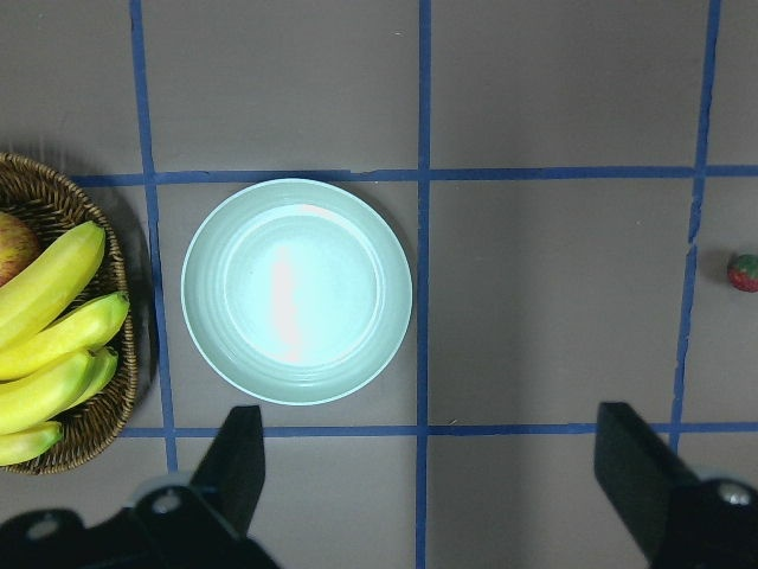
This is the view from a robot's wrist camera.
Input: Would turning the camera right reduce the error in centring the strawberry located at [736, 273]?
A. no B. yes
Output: B.
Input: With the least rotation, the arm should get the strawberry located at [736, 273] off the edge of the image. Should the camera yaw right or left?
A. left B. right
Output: A.
